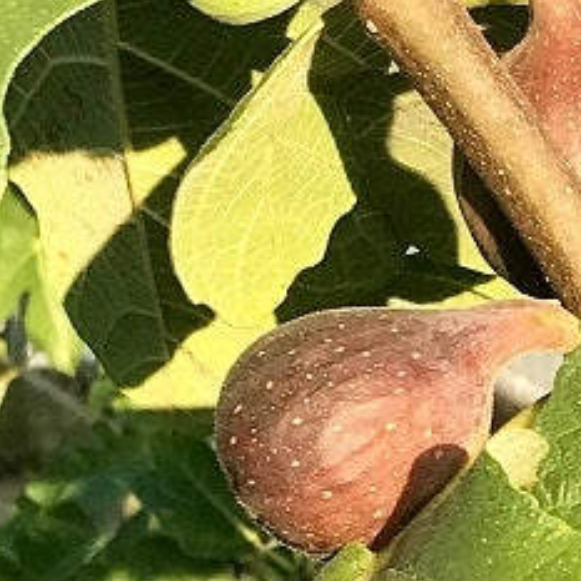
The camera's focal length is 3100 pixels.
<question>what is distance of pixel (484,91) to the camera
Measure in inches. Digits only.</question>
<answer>21.2</answer>
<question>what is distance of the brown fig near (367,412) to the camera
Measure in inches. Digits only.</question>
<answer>20.5</answer>
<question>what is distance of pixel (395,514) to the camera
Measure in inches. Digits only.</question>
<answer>20.9</answer>
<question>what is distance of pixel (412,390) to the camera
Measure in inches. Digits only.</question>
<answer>20.6</answer>
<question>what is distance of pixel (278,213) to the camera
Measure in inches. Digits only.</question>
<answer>25.1</answer>
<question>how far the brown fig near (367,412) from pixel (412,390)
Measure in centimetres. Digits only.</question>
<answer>0.8</answer>
